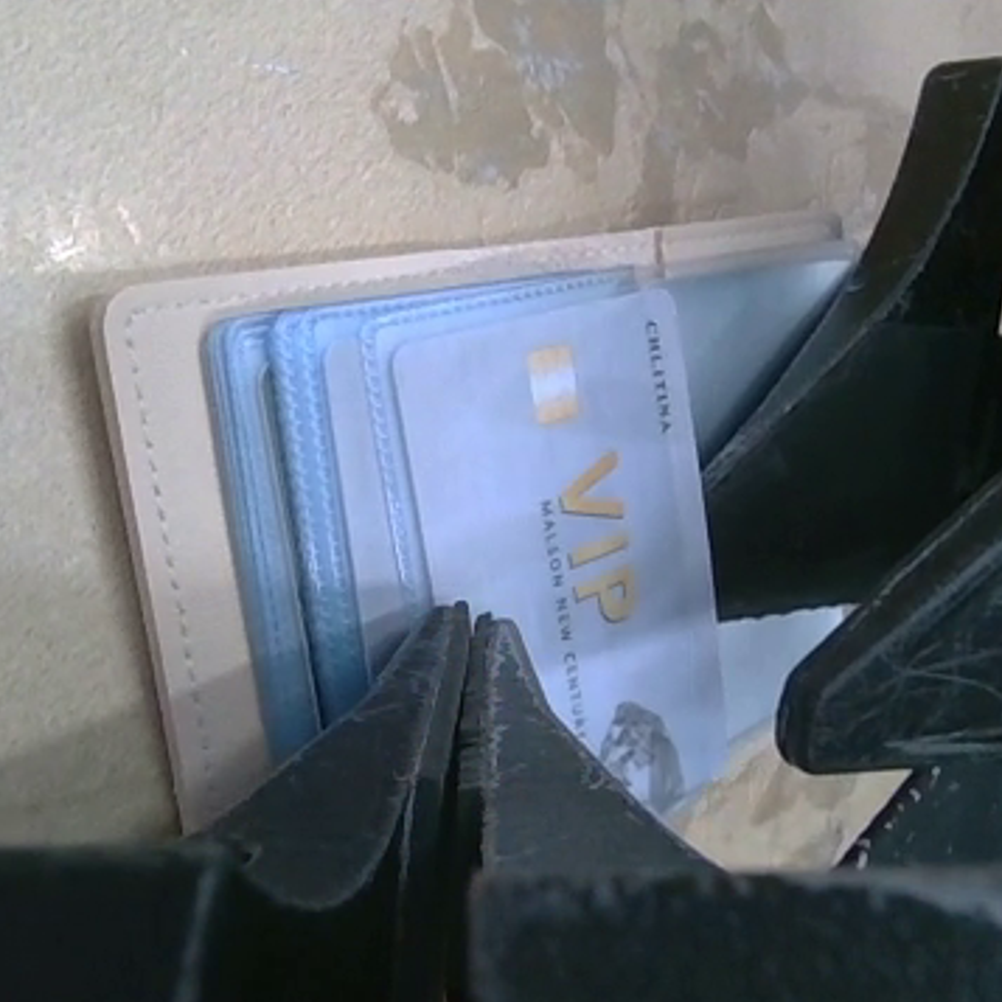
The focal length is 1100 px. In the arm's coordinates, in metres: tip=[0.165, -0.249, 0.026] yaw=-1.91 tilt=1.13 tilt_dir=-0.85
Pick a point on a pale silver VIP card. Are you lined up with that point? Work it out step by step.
Pale silver VIP card: pixel (557, 492)
Where the gripper would land if it went straight down: (389, 634)
Gap right in the picture ~ 0.018 m
Gap up in the picture ~ 0.020 m
Picture right, in the arm's axes = (cos(yaw), sin(yaw)) = (cos(-1.91), sin(-1.91)) = (-0.333, -0.943)
Picture up, in the arm's axes = (-sin(yaw), cos(yaw)) = (0.943, -0.333)
Move = gap right * picture right + gap up * picture up = 0.018 * (-0.333, -0.943) + 0.020 * (0.943, -0.333) = (0.013, -0.024) m
Target = tip + move = (0.165, -0.249) + (0.013, -0.024) = (0.178, -0.273) m
Length of the move = sqrt(0.013**2 + (-0.024)**2) = 0.027 m
Lined up (within 0.02 m)? 0.027 >= 0.02, so no
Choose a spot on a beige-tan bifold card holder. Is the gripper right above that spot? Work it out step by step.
Beige-tan bifold card holder: pixel (220, 366)
Where the gripper would land if it went straight down: (389, 634)
Gap right in the picture ~ -0.032 m
Gap up in the picture ~ 0.036 m
Picture right, in the arm's axes = (cos(yaw), sin(yaw)) = (cos(-1.91), sin(-1.91)) = (-0.333, -0.943)
Picture up, in the arm's axes = (-sin(yaw), cos(yaw)) = (0.943, -0.333)
Move = gap right * picture right + gap up * picture up = -0.032 * (-0.333, -0.943) + 0.036 * (0.943, -0.333) = (0.045, 0.018) m
Target = tip + move = (0.165, -0.249) + (0.045, 0.018) = (0.210, -0.231) m
Length of the move = sqrt(0.045**2 + 0.018**2) = 0.048 m
Lined up (within 0.02 m)? 0.048 >= 0.02, so no
